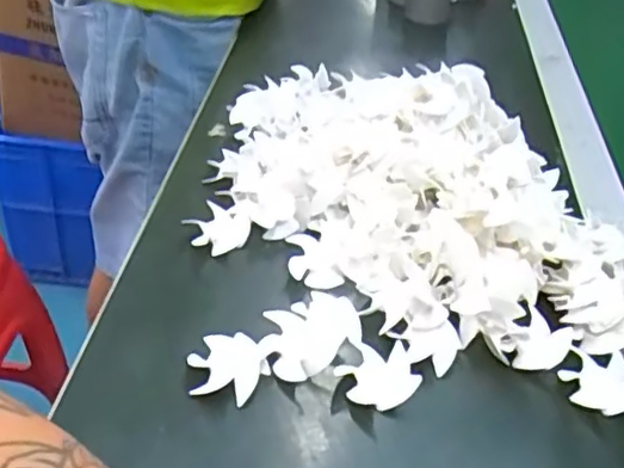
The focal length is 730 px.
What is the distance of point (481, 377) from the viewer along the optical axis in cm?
39.7

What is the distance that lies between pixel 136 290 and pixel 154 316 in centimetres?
2.7

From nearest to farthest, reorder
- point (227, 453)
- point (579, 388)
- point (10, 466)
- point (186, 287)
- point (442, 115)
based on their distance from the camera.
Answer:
point (10, 466), point (227, 453), point (579, 388), point (186, 287), point (442, 115)

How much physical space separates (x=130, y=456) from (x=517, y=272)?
9.35 inches

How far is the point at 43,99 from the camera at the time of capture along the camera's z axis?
1.185 m

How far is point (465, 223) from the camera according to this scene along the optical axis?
0.436 m

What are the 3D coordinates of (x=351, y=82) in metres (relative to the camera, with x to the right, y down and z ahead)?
(0.032, -0.123, 0.596)

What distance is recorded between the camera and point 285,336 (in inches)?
15.59

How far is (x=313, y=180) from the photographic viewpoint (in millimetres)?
470

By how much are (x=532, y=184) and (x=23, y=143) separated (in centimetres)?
102.8

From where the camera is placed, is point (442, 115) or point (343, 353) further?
point (442, 115)

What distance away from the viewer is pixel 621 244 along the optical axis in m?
0.471

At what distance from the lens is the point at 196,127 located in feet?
1.931

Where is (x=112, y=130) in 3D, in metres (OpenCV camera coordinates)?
(-0.215, -0.111, 0.782)

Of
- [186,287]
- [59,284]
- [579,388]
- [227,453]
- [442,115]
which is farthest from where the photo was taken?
[59,284]

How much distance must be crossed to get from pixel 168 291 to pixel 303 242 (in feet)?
0.290

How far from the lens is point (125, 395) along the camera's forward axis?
37.8cm

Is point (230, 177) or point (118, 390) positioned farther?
point (230, 177)

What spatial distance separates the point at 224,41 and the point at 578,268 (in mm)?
418

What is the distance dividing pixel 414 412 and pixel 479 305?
71mm

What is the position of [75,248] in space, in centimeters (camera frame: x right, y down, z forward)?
(-46.6, 2.9, 142.7)

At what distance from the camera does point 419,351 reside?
1.320 feet

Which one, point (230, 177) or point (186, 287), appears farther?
point (230, 177)
